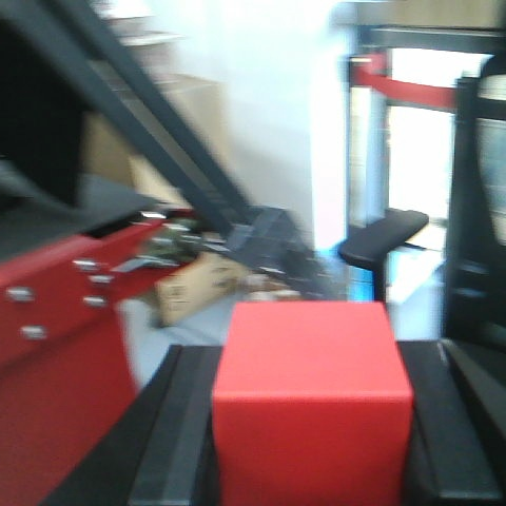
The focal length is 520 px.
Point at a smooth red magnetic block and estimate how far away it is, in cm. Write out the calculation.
Position in the image: (312, 405)
Endpoints: (213, 403), (412, 403)
Size in the image = 412 − 213 = 199 px
Real size ≈ 3.3 cm
Distance from the camera = focal length × real size / size in the image = 520 × 3.3 / 199 = 8.6 cm
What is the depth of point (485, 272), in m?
1.01
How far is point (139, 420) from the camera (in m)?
0.09
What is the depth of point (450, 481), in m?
0.08
